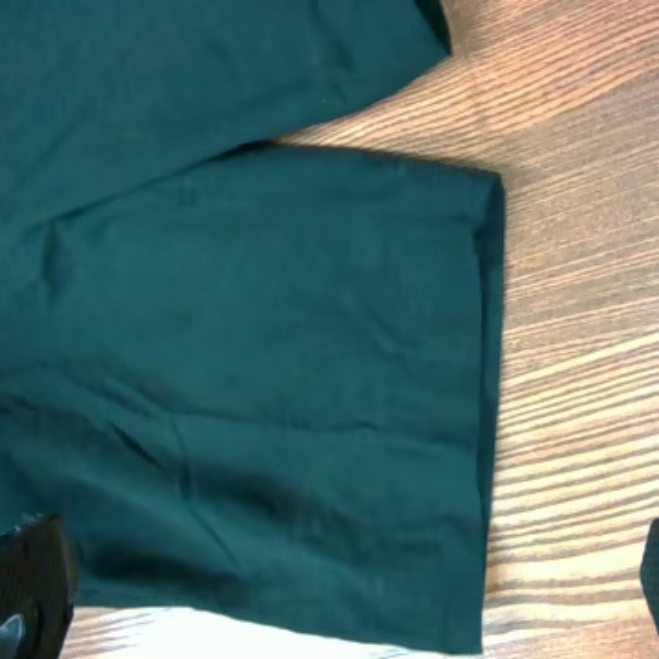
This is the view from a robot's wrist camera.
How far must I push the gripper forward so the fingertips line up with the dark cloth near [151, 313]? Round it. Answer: ~10 in
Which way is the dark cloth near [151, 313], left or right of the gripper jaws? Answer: left
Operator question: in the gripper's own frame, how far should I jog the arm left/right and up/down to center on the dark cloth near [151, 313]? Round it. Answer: left: 5 in / down: 3 in
